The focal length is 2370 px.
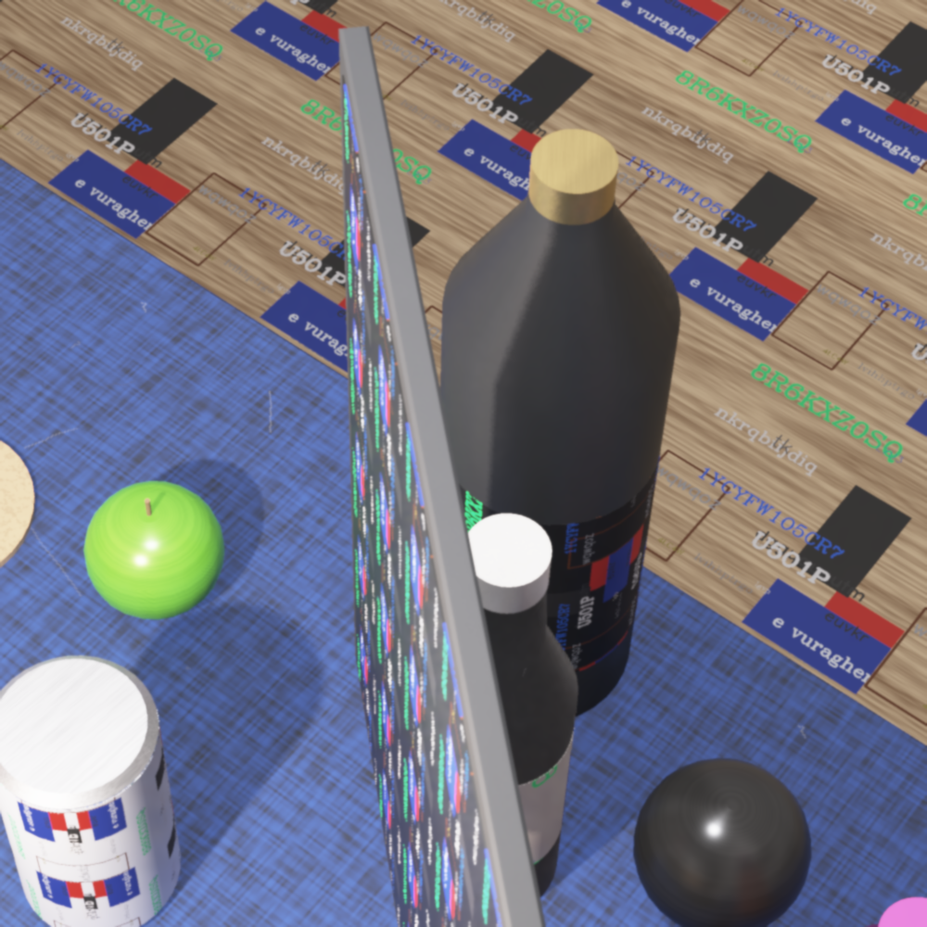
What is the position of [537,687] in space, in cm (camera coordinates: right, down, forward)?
(2.7, 8.1, 85.7)

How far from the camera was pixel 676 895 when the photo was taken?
0.939 m

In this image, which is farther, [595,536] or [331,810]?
[331,810]

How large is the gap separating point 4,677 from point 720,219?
1438 mm

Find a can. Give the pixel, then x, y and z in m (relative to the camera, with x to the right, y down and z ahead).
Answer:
[87, 793], at (-0.139, 0.122, 0.877)

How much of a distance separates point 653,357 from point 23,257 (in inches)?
17.46

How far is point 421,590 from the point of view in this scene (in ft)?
1.880

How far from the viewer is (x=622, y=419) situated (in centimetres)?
86.7

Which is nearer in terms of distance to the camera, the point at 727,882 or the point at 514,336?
the point at 514,336

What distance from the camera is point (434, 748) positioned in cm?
58.9

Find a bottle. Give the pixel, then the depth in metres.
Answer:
(565,391), 0.847 metres

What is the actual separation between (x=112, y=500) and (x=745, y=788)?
30.5cm

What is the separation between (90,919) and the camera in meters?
0.954

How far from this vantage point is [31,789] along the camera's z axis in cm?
87.7

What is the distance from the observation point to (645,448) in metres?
0.898

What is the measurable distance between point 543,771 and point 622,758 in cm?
14.3

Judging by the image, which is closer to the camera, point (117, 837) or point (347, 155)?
point (347, 155)

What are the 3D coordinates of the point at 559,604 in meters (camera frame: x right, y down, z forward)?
(0.039, 0.057, 0.958)

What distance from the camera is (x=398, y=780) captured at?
728 mm
